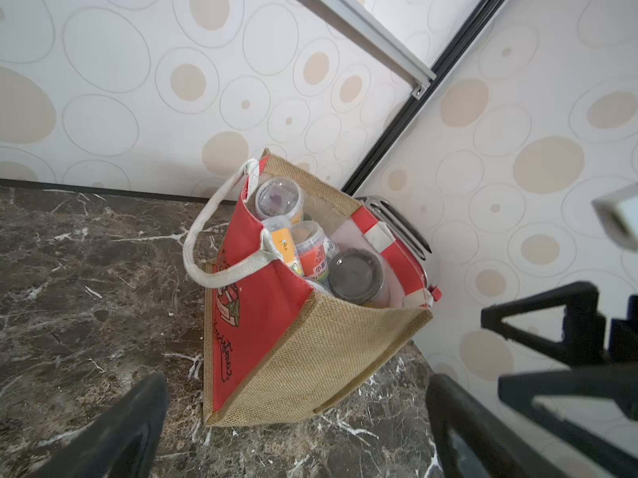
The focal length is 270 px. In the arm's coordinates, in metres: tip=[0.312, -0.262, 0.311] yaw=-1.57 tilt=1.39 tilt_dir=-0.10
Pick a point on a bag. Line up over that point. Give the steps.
Bag: at (294, 345)
Where the gripper would land: below the picture
Error right in the picture: about 0.066 m
Error up in the picture: about 0.095 m
Picture right, in the arm's axes = (cos(yaw), sin(yaw)) = (cos(-1.57), sin(-1.57)) = (0.001, -1.000)
Picture up, in the arm's axes = (-sin(yaw), cos(yaw)) = (1.000, 0.001)
Move = error right * picture right + error up * picture up = 0.066 * (0.001, -1.000) + 0.095 * (1.000, 0.001) = (0.095, -0.066) m
Goal = tip + move = (0.312, -0.262) + (0.095, -0.066) = (0.407, -0.328) m
Length of the move = sqrt(0.095^2 + (-0.066)^2) = 0.116 m
Lined up to begin with (within 0.02 m)? 0.116 >= 0.02, so no
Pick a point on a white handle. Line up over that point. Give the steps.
White handle: at (257, 261)
Where the gripper would land: below the picture
Error right in the picture: about 0.006 m
Error up in the picture: about 0.143 m
Picture right, in the arm's axes = (cos(yaw), sin(yaw)) = (cos(-1.57), sin(-1.57)) = (0.001, -1.000)
Picture up, in the arm's axes = (-sin(yaw), cos(yaw)) = (1.000, 0.001)
Move = error right * picture right + error up * picture up = 0.006 * (0.001, -1.000) + 0.143 * (1.000, 0.001) = (0.143, -0.006) m
Goal = tip + move = (0.312, -0.262) + (0.143, -0.006) = (0.455, -0.268) m
Length of the move = sqrt(0.143^2 + (-0.006)^2) = 0.143 m
Lined up to begin with (within 0.02 m)? 0.143 >= 0.02, so no
